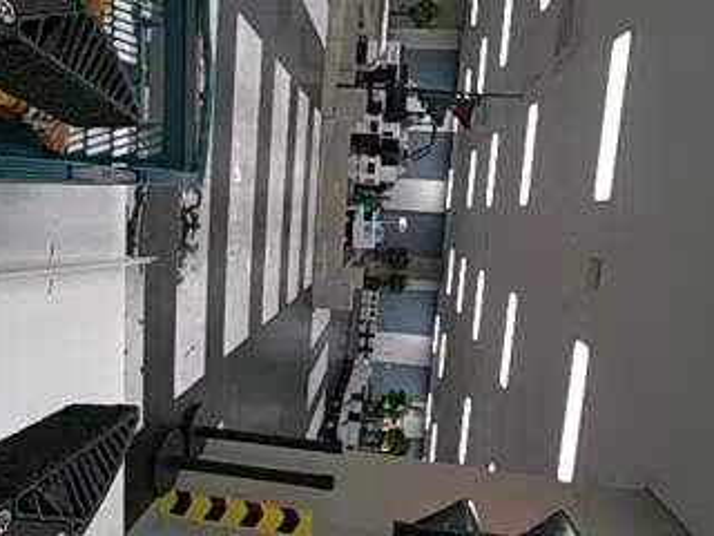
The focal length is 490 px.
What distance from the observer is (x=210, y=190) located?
2.78 meters

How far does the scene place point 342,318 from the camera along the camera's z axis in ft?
36.72

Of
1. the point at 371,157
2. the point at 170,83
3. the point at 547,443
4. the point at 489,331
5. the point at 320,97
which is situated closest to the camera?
the point at 170,83

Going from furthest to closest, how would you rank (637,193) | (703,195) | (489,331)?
(489,331), (637,193), (703,195)

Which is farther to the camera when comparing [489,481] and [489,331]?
[489,331]

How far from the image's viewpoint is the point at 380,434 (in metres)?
10.76

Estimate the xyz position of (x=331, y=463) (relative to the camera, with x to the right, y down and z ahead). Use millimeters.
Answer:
(-166, 1223, 3021)

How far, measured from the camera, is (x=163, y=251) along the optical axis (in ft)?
7.46

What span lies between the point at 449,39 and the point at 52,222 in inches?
586.65

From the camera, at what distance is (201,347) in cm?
284.6

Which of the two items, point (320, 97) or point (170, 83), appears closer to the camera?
point (170, 83)

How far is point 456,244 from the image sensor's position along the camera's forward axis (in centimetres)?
1238.4

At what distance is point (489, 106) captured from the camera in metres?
9.26

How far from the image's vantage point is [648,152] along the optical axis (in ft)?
11.01

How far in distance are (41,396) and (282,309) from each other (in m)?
4.46

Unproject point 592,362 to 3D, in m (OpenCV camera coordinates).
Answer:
(1.828, 0.743, 3.911)

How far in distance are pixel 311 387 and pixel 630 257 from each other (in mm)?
4990

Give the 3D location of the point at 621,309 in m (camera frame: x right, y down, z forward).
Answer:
(1.847, 0.291, 3.528)

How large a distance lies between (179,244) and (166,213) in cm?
22.4

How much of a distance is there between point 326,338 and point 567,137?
5.31m

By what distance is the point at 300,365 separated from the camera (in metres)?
6.25

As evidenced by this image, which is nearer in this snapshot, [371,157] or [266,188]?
[266,188]

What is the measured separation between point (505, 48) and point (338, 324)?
6.04 meters
